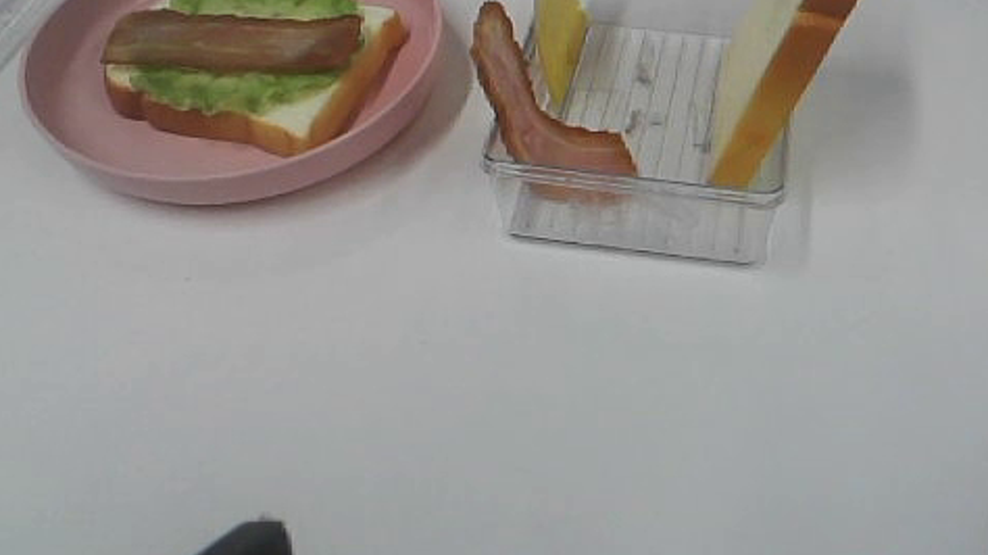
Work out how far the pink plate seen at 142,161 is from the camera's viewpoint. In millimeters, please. About 504 millimeters.
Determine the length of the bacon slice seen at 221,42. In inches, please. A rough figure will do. About 5 inches.
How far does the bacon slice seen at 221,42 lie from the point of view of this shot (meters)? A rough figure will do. About 0.52 meters.
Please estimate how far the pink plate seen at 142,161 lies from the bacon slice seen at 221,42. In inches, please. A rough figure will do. About 3 inches.
